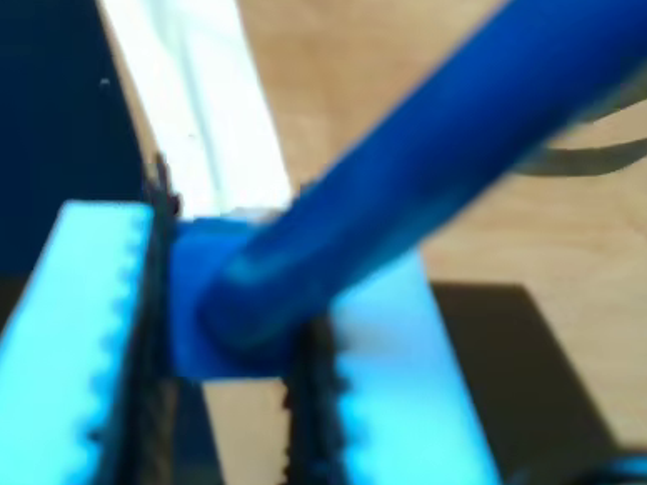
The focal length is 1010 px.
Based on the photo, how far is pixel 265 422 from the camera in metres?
0.431

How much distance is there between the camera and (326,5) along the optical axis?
298 mm

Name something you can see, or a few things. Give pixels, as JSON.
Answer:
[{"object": "cable", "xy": [497, 44]}]

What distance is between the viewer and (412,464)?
72 millimetres

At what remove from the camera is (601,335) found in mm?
363

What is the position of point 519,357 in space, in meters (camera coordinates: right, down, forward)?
(0.016, 0.010, 0.086)

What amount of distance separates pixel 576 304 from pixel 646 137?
7.1 centimetres

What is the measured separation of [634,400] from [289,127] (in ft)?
0.537

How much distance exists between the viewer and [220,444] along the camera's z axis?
0.447 meters

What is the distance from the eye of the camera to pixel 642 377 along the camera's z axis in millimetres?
371

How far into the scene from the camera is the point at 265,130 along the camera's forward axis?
1.086 feet

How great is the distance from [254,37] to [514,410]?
24.5 centimetres

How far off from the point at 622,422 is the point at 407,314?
32.1cm

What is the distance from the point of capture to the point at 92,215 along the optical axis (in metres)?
0.104

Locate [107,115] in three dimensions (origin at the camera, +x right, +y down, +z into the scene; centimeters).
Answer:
(-7.4, -4.3, 34.4)
